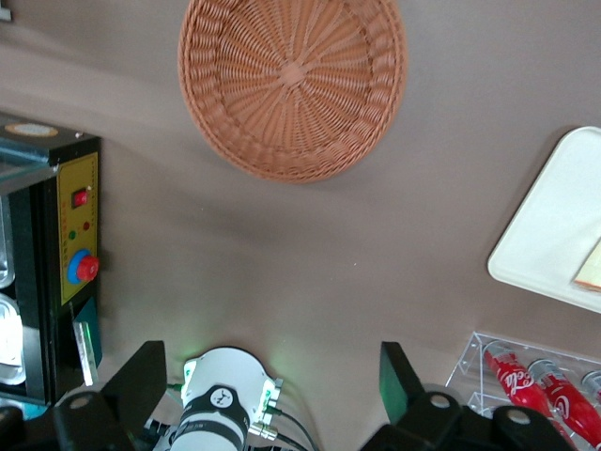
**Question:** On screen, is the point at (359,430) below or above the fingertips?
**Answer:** below

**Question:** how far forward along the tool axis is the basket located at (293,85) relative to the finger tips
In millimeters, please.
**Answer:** 384

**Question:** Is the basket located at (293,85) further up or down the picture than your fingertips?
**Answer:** up

